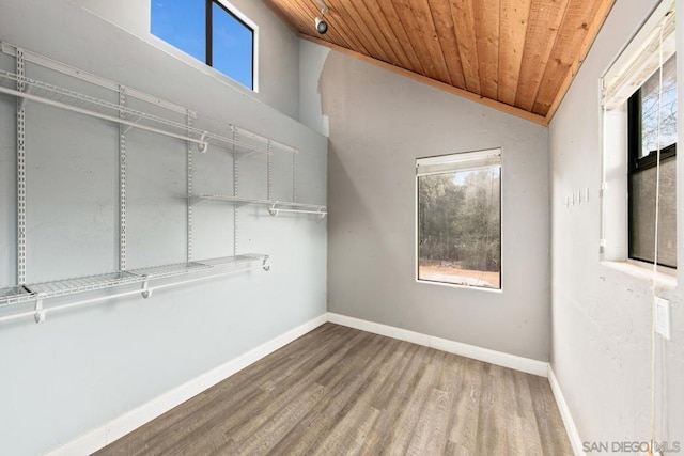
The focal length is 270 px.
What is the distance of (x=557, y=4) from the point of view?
1.26 m

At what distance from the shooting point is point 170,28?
254cm

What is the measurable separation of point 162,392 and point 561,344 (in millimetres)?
2893

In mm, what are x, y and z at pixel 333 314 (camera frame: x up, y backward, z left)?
(-1163, -3598, 108)

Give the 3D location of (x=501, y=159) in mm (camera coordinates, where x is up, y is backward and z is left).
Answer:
(658, -2576, -1537)

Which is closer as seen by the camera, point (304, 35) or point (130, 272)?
point (130, 272)

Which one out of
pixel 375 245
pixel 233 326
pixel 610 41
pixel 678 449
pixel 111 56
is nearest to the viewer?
pixel 678 449

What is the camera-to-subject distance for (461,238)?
284 centimetres

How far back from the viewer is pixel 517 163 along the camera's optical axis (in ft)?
8.23

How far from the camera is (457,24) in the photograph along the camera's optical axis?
170 centimetres

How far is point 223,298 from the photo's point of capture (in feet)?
7.63

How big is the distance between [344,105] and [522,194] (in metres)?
2.32

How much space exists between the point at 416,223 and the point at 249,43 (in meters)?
3.03

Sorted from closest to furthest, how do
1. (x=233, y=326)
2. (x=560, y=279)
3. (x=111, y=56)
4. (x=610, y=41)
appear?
(x=610, y=41)
(x=111, y=56)
(x=560, y=279)
(x=233, y=326)

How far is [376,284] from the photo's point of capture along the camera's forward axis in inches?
130

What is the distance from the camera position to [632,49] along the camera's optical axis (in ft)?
3.31

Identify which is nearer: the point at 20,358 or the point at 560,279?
the point at 20,358

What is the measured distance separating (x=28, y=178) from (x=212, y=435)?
1.79 m

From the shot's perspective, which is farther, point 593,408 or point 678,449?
point 593,408

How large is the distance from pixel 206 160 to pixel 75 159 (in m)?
0.80

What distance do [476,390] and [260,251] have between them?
2255 millimetres

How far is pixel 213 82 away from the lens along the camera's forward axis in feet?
7.31

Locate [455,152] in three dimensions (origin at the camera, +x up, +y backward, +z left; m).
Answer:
(0.79, -2.80, -1.19)
